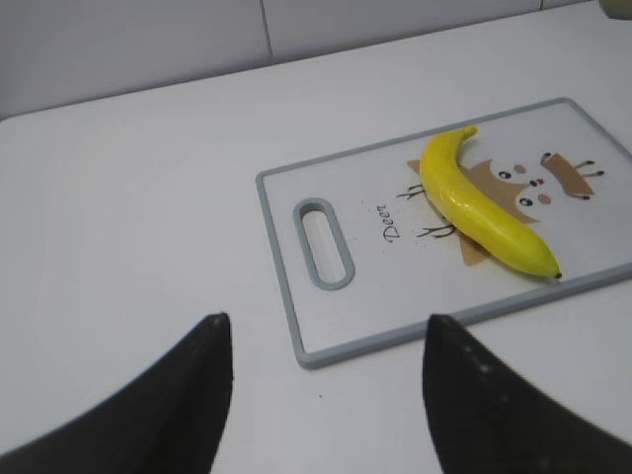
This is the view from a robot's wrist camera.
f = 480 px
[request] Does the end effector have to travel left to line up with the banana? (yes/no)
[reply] no
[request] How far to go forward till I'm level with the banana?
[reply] The banana: 29 cm.
